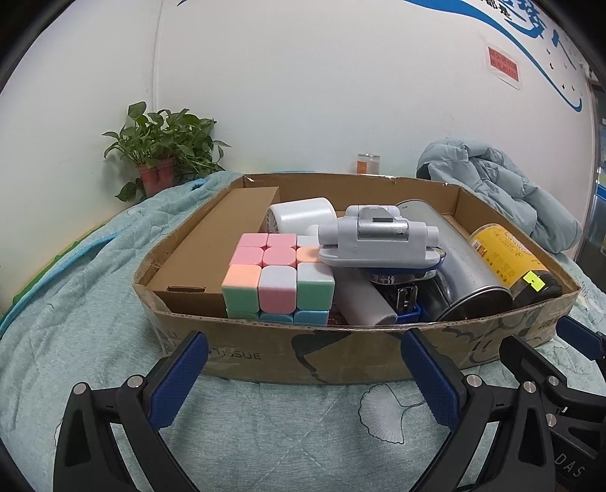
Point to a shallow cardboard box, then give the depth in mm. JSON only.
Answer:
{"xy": [341, 347], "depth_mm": 125}

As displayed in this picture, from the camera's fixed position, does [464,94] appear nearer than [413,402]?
No

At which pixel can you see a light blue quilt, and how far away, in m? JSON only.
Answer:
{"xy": [264, 427], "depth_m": 0.127}

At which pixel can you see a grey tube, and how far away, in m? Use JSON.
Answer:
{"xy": [363, 298], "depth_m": 0.140}

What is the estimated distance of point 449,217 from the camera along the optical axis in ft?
1.349

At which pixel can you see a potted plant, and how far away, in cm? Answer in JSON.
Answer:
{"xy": [159, 151], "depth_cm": 57.4}

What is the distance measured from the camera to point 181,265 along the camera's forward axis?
0.563 ft

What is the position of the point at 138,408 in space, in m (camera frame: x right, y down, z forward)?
(-0.050, 0.045, 0.047)

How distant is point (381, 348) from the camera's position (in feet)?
0.409

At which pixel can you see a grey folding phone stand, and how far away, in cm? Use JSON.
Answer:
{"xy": [378, 242], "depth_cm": 10.5}

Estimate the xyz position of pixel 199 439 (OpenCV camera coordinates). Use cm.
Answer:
(-6.9, 11.9, 11.2)

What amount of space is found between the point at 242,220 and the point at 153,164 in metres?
0.613

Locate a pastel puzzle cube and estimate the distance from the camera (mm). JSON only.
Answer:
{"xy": [278, 278], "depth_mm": 117}

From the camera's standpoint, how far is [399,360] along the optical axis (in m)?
0.132

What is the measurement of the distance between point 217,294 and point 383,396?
0.454 feet

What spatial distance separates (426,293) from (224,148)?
88.6cm

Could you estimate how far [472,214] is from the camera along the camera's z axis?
34.8 centimetres

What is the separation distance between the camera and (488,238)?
0.181 metres

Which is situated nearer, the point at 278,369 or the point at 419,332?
the point at 419,332

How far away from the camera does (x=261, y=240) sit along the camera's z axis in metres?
0.147

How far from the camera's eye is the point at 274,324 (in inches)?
4.71

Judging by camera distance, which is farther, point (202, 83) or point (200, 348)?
point (202, 83)

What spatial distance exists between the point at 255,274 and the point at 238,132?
844 millimetres
